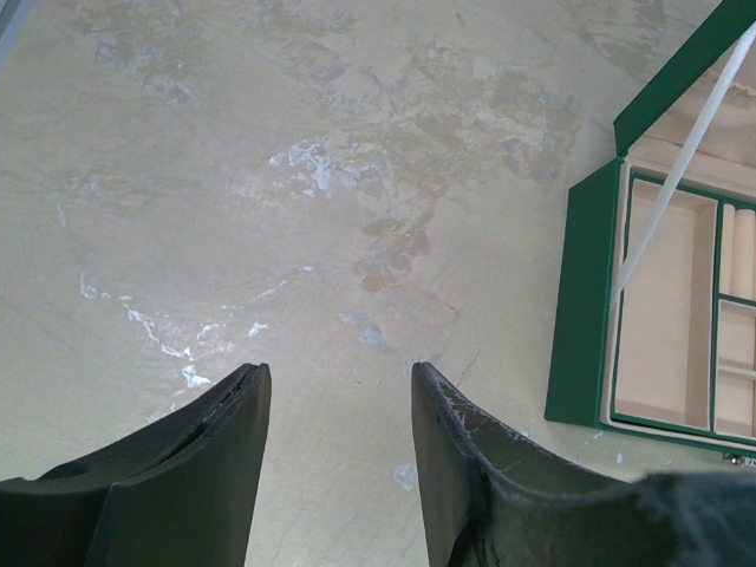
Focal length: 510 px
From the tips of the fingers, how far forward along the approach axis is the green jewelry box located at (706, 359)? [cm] I'd say 9.3 cm.
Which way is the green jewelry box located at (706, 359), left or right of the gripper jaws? It's right for the green jewelry box located at (706, 359).
